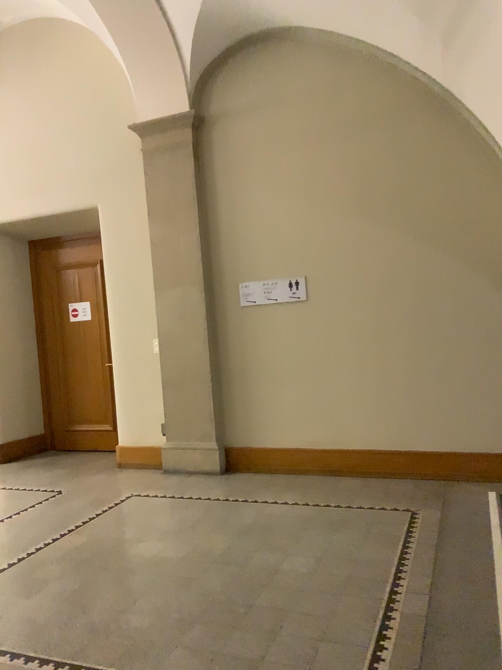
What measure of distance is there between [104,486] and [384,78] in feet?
13.7

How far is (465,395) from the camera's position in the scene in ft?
14.4

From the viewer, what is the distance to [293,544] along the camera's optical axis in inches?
134

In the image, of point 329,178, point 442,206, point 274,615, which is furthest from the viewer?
point 329,178

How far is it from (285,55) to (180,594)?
4.25 metres

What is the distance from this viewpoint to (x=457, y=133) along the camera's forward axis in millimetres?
4312

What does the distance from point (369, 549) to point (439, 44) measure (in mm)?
3110

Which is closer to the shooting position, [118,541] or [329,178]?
[118,541]

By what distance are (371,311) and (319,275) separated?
0.55 m

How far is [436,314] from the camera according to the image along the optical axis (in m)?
4.45

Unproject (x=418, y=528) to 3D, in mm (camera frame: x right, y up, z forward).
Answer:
(1049, -1250, 3457)

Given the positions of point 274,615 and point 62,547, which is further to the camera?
point 62,547

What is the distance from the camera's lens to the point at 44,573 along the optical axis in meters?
3.20

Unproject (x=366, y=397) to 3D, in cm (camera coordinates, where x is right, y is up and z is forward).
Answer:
(98, -59, 470)

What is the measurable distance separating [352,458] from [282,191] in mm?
2391

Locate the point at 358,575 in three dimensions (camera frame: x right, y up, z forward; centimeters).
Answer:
(57, -130, 292)

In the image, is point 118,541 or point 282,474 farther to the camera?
point 282,474

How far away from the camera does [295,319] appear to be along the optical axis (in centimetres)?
491

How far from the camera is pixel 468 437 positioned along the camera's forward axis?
173 inches

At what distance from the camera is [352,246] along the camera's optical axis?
468cm

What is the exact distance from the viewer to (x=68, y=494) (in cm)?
470

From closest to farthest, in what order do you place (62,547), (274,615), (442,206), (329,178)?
(274,615)
(62,547)
(442,206)
(329,178)

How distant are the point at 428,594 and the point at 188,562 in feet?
4.41
